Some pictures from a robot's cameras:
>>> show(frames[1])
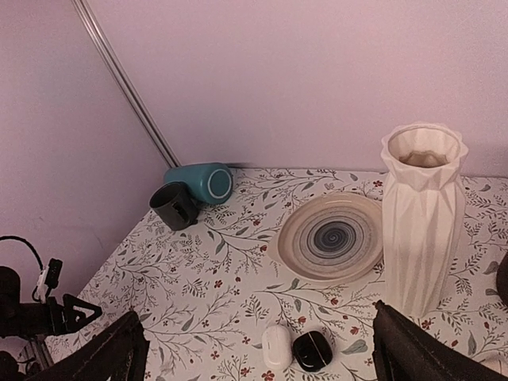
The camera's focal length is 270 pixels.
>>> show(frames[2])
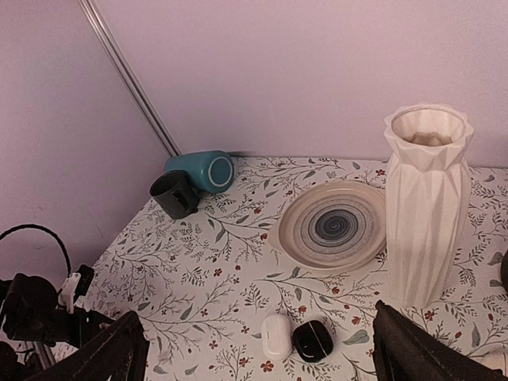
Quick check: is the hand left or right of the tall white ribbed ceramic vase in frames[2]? left
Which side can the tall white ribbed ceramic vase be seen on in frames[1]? right
